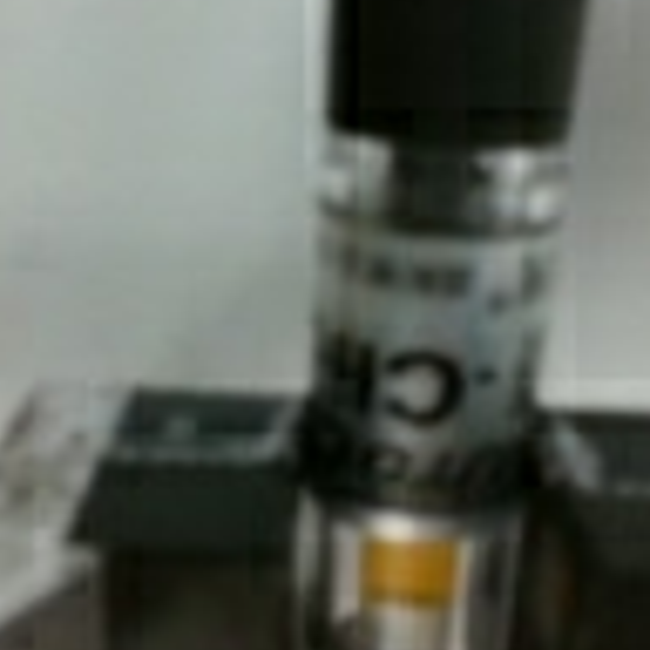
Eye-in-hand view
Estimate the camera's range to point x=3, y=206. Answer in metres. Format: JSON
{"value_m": 0.103}
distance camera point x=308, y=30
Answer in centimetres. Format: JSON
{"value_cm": 9.5}
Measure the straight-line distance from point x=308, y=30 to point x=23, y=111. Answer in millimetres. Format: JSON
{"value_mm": 28}
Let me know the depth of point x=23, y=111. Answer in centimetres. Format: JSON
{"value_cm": 9.9}
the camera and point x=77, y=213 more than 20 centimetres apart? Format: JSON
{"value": false}
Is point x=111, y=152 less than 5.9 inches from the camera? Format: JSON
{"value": true}
